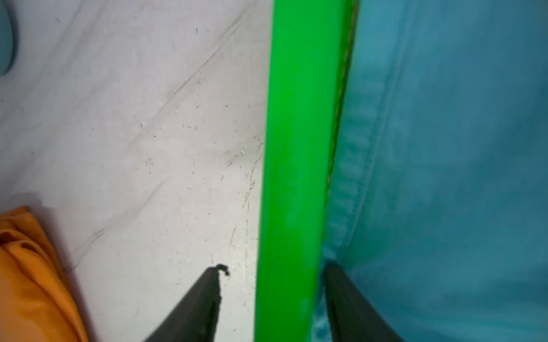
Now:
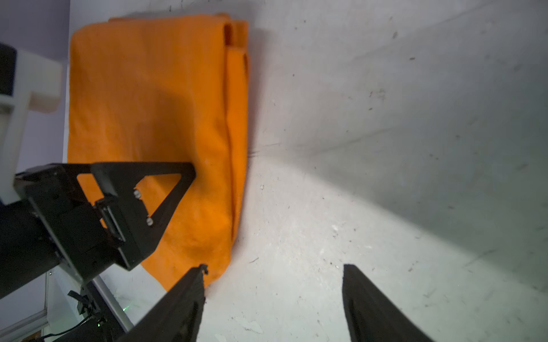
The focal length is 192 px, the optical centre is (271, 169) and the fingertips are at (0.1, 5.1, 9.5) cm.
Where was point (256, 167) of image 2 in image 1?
[108, 240]
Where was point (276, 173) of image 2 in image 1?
[121, 238]
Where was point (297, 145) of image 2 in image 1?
[124, 212]
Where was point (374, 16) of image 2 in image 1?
[127, 117]
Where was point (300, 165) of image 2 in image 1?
[132, 226]
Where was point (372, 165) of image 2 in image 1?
[167, 206]
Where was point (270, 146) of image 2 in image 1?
[110, 220]
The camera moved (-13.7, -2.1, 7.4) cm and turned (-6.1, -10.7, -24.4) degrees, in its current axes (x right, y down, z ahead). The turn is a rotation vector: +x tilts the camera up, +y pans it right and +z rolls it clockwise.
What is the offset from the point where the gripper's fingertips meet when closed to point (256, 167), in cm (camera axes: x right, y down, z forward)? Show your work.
In image 1: (108, 240)
Lens distortion: small
Without the rotation = (108, 240) rotated by (6.1, 10.7, 24.4) degrees = (155, 155)
Shift in x = 155 − 256 = -101 px
Pixels from centre = 155 − 271 = -116 px
Depth = (focal length × move right − pixels from centre × move ahead) / shift = (192 × (-13.7) − (-116) × 7.4) / (-101) = (-2630.4 − (-858.4)) / (-101) = -1772 / (-101) = 17.5 cm
Right of the camera = (x − centre x) × depth / focal length = (256 − 271) × 17.5 / 192 = -1.4 cm
Down from the camera = (y − centre y) × depth / focal length = (167 − 169) × 17.5 / 192 = -0.2 cm
From the fingertips = (right, down, depth) − fingertips = (-1.4, -0.2, 17.5) − (0.1, 5.1, 9.5) = (-1.5, -5.3, 8.0) cm
If I closed now, would that point be between the fingertips? no
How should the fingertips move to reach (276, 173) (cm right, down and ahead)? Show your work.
In image 1: (121, 238)
Lens distortion: small
Without the rotation = (121, 238) rotated by (6.1, 10.7, 24.4) degrees = (164, 158)
Shift in x = 164 − 276 = -112 px
Pixels from centre = 164 − 271 = -107 px
Depth = (focal length × move right − pixels from centre × move ahead) / shift = (192 × (-13.7) − (-107) × 7.4) / (-112) = (-2630.4 − (-791.8)) / (-112) = -1838.6 / (-112) = 16.4 cm
Right of the camera = (x − centre x) × depth / focal length = (276 − 271) × 16.4 / 192 = 0.4 cm
Down from the camera = (y − centre y) × depth / focal length = (173 − 169) × 16.4 / 192 = 0.3 cm
From the fingertips = (right, down, depth) − fingertips = (0.4, 0.3, 16.4) − (0.1, 5.1, 9.5) = (0.3, -4.8, 6.9) cm
If I closed now, would that point be between the fingertips? no
